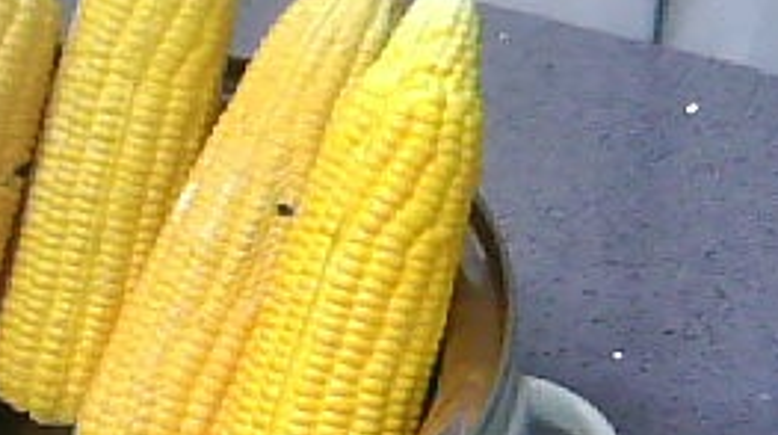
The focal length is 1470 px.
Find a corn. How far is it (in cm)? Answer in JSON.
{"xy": [146, 48], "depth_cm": 42.1}
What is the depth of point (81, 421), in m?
0.419
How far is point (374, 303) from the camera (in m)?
0.378
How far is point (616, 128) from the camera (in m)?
0.707
